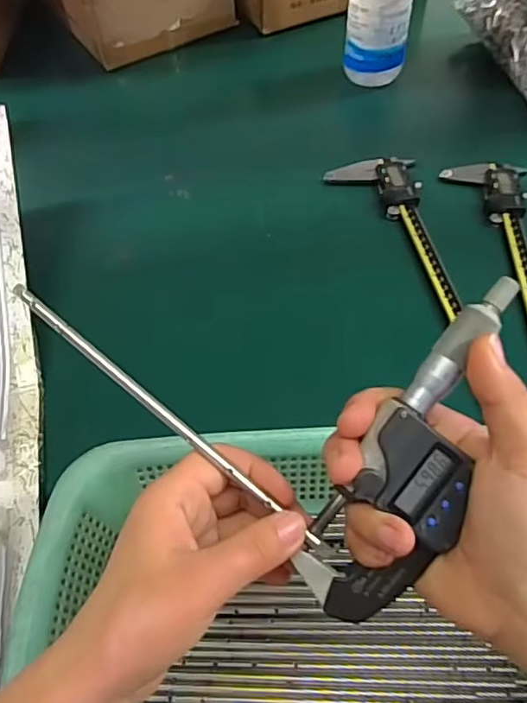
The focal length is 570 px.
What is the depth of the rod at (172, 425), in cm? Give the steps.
Endpoints: (15, 288), (321, 548)
Real size ≈ 18.9 cm
Apparent size = √((321 - 15)² + (548 - 288)²) = 402 px
Distance = focal length × real size / apparent size = 570 × 18.9 / 402 = 26.8 cm
